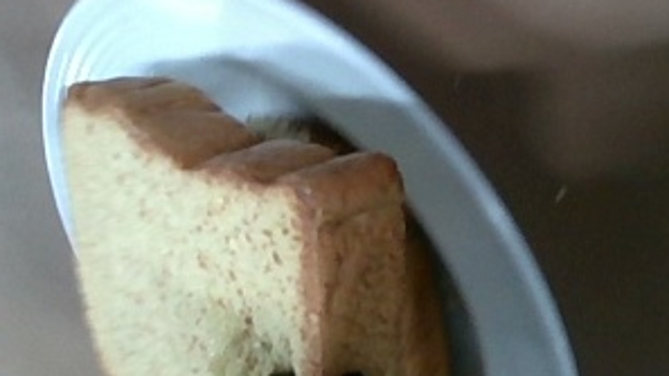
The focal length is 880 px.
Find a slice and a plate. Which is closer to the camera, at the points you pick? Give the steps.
Slice: pixel (242, 255), depth ≈ 16.1 cm
Plate: pixel (206, 25), depth ≈ 23.6 cm
Comparison: 16.1 < 23.6
Closer: slice
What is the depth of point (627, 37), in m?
0.193
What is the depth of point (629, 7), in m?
0.190
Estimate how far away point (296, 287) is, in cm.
14.9
